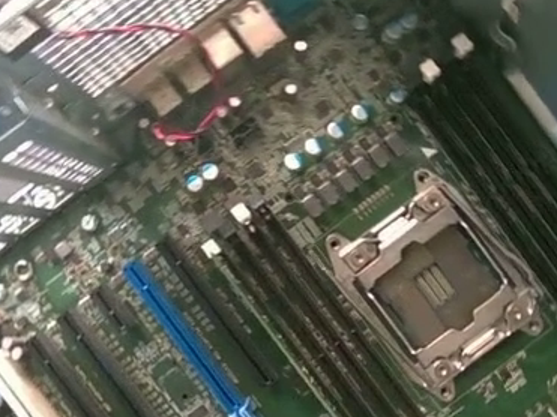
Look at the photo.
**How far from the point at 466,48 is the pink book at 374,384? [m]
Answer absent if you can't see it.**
absent

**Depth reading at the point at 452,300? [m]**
0.294

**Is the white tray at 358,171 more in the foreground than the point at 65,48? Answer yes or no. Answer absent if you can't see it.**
absent

